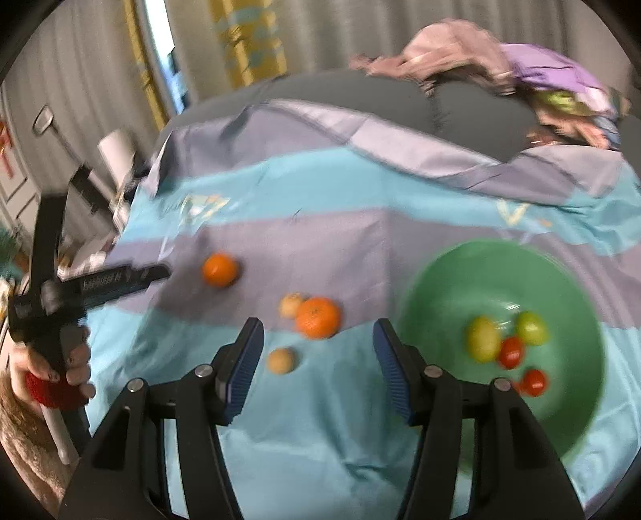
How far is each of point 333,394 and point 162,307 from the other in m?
0.244

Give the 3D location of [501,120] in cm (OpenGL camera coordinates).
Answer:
(38.7, 30.5, -35.6)

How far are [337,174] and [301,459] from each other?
0.440 m

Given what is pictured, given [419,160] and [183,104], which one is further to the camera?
[183,104]

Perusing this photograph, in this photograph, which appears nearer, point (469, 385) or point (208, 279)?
point (469, 385)

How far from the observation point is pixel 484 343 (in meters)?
0.169

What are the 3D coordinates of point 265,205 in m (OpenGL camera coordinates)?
(-0.099, 0.100, -0.418)

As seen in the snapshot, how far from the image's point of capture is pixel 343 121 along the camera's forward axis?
0.430 m

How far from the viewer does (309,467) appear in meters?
0.131

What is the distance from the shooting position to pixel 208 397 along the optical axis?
0.062 meters

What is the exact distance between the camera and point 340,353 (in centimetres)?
21.6

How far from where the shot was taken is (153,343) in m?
0.246

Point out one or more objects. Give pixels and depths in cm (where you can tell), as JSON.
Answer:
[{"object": "lone orange", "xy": [219, 269], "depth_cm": 29.1}, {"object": "green bowl", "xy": [561, 420]}]

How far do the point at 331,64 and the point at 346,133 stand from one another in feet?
1.779

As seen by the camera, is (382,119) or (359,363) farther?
(382,119)

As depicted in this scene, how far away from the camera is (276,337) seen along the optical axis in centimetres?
25.0

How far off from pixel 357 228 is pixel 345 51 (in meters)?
0.815

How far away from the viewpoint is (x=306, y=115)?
432mm
